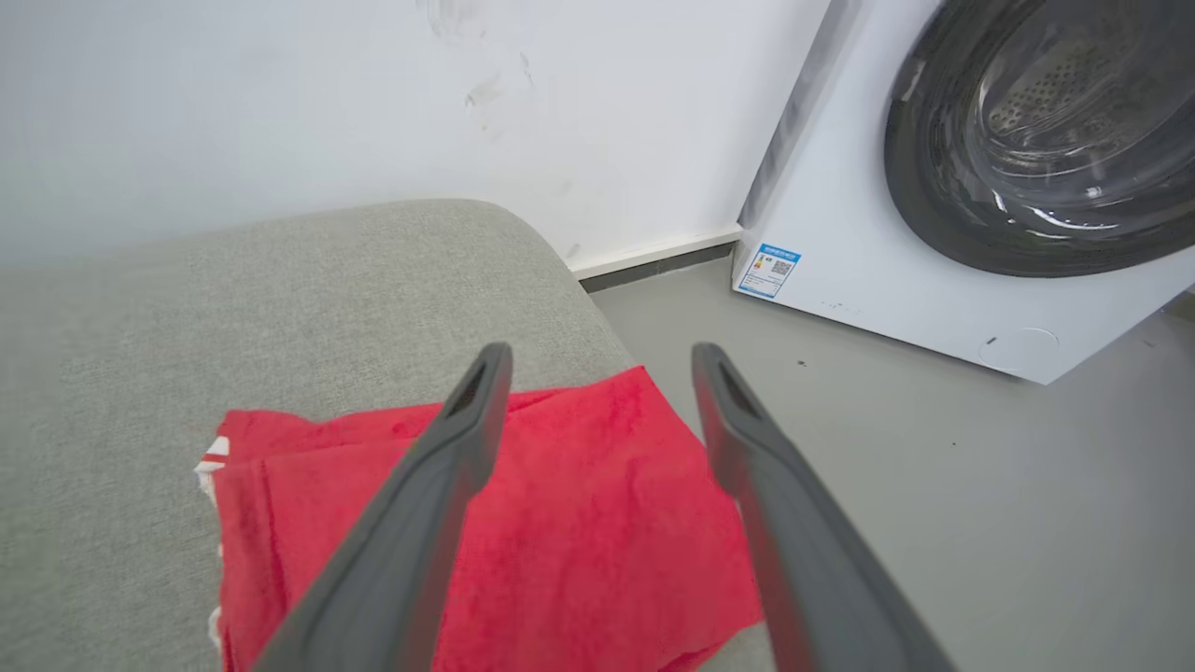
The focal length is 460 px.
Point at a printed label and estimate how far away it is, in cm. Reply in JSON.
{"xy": [769, 269], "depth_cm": 83.0}
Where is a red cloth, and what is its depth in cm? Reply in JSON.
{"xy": [603, 580], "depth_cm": 19.3}
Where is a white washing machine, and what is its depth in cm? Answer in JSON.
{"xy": [968, 220], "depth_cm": 66.3}
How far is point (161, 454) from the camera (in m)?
0.20
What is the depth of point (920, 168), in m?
0.63
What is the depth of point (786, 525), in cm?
6.6
